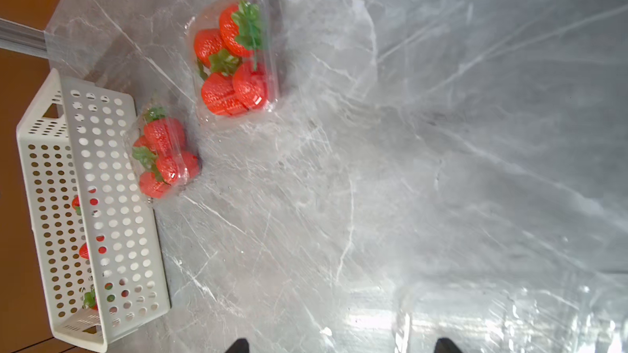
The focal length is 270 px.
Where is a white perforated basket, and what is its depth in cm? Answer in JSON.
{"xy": [90, 171], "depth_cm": 35.1}
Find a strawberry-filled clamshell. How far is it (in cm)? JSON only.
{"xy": [230, 33], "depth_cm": 22.9}
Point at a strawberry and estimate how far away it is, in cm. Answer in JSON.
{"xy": [180, 168], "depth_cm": 29.8}
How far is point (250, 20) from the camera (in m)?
0.222
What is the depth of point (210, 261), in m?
0.340
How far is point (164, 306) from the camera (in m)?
0.396
